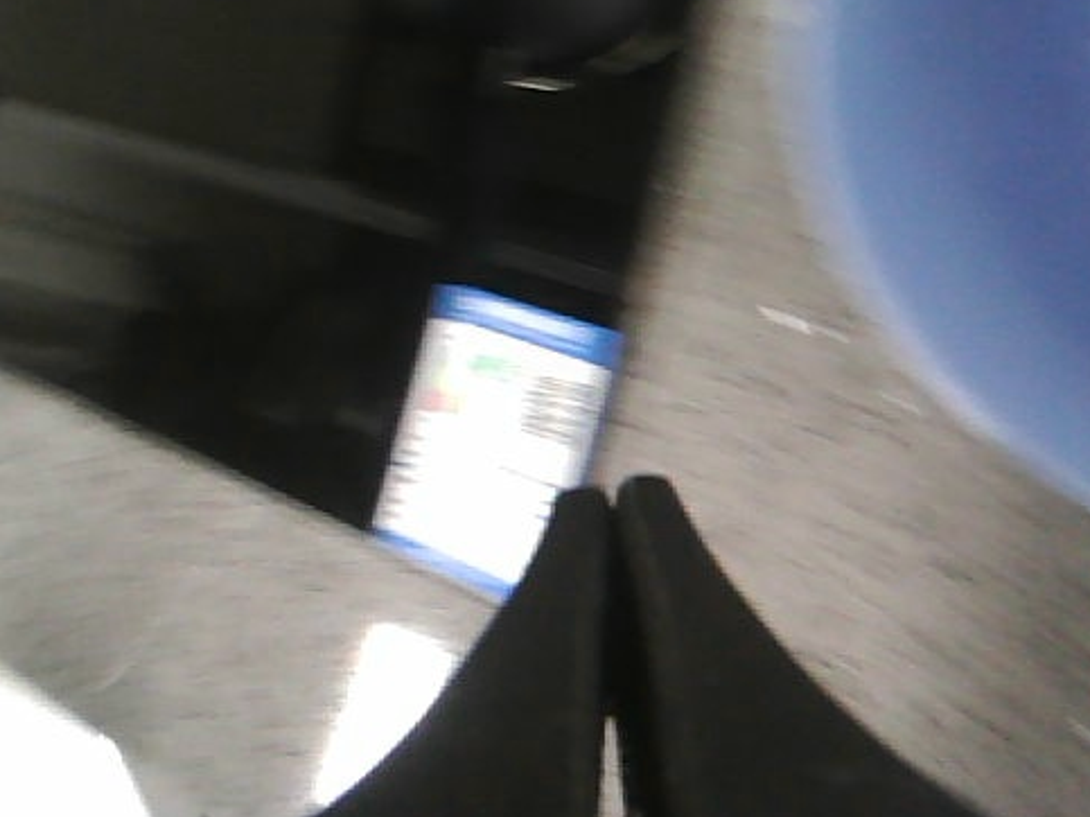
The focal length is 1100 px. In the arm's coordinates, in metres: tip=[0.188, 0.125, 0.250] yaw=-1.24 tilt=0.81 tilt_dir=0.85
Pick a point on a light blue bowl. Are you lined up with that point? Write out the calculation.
Light blue bowl: at (1066, 57)
Going straight down, the gripper lands at: (910, 591)
Gap right in the picture ~ 0.047 m
Gap up in the picture ~ 0.096 m
Picture right, in the arm's axes = (cos(yaw), sin(yaw)) = (cos(-1.24), sin(-1.24)) = (0.325, -0.946)
Picture up, in the arm's axes = (-sin(yaw), cos(yaw)) = (0.946, 0.325)
Move = gap right * picture right + gap up * picture up = 0.047 * (0.325, -0.946) + 0.096 * (0.946, 0.325) = (0.106, -0.013) m
New position = tip + move = (0.188, 0.125) + (0.106, -0.013) = (0.294, 0.112) m
Length of the move = sqrt(0.106**2 + (-0.013)**2) = 0.107 m
Lined up (within 0.02 m)? 0.107 >= 0.02, so no
